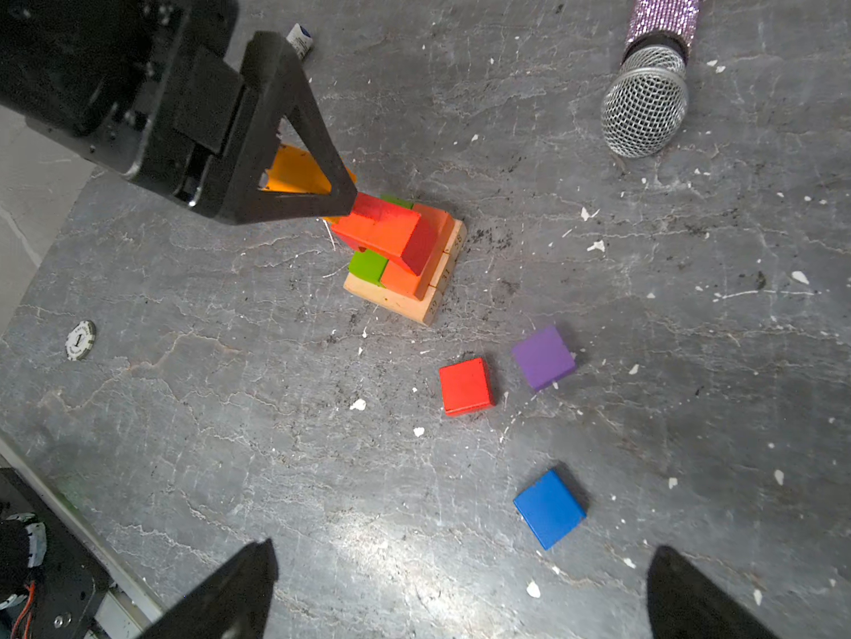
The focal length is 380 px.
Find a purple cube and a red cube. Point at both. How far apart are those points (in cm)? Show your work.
Purple cube: at (542, 355), depth ≈ 23.6 cm
Red cube: at (466, 388), depth ≈ 24.5 cm
Difference in the image plane ≈ 5.1 cm
Depth difference = 24.5 - 23.6 = 0.9 cm
Total distance = sqrt(difference in the image plane^2 + depth difference^2) = sqrt(5.1^2 + 0.9^2) = 5.2 cm
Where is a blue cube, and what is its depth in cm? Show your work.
Location: (553, 514)
Opposite edges: (528, 525), (571, 494)
Size in the image = sqrt((571 - 528)^2 + (525 - 494)^2) = 53 px
Real size ≈ 2.9 cm
Depth = focal length * real size / size in the image = 380 * 2.9 / 53 = 20.8 cm
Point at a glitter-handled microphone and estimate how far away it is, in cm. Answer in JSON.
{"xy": [644, 105], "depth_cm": 22.5}
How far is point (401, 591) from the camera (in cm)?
24.3
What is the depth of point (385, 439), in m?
0.27
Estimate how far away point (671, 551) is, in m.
0.09
